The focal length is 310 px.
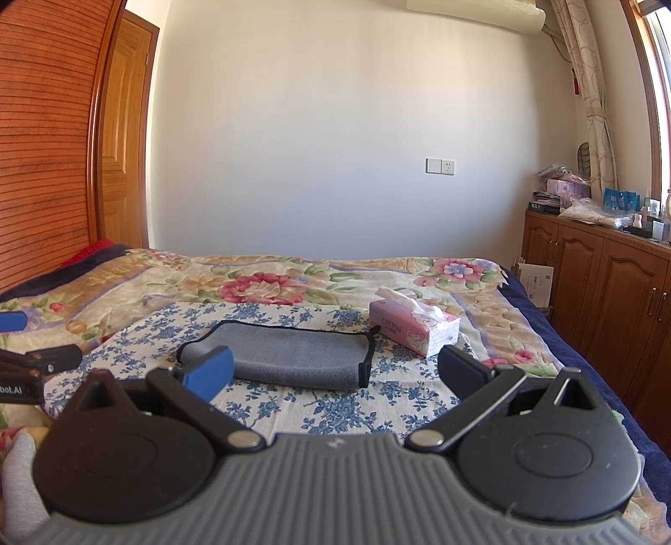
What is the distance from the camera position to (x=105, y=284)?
716 mm

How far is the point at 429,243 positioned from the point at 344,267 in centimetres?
90.0

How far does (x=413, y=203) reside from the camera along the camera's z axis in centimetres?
169.4

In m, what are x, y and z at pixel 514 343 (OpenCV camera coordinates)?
(0.365, 0.142, 0.555)

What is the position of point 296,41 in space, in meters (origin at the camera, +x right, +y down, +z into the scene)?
(-0.245, -1.397, 1.469)

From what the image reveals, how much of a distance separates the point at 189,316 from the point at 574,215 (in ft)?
5.09

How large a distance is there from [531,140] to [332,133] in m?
1.22

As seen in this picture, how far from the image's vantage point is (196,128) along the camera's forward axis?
1672mm

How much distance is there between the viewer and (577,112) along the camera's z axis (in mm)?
1334

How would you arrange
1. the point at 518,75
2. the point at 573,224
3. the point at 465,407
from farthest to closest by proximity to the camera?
the point at 518,75
the point at 573,224
the point at 465,407

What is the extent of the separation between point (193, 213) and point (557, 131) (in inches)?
94.79

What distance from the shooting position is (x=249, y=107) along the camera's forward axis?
161.4 cm

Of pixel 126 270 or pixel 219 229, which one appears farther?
pixel 219 229

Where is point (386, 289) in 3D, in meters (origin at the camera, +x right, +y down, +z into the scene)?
(0.090, 0.028, 0.557)

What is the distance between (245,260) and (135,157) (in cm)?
134.6

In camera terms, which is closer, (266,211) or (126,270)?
(126,270)

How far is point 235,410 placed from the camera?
0.34 metres

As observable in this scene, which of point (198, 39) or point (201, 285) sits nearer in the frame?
point (201, 285)

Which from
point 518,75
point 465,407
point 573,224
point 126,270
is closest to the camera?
point 465,407

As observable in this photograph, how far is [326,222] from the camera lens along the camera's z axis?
69.83 inches

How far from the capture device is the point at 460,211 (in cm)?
167.2

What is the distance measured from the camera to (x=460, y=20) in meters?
1.32

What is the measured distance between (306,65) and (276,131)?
0.45 metres
